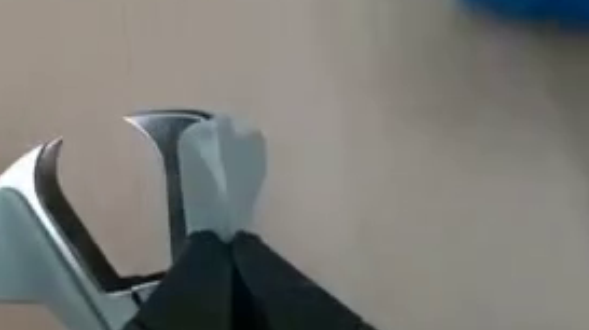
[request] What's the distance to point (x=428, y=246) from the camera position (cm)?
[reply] 15.5 centimeters
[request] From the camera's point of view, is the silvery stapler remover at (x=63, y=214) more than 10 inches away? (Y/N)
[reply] N
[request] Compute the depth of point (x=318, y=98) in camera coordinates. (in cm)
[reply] 16.3 centimeters
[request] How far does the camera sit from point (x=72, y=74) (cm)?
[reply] 16.3 centimeters
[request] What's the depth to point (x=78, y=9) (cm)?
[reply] 16.7 centimeters
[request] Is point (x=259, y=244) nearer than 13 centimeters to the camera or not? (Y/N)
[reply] Y
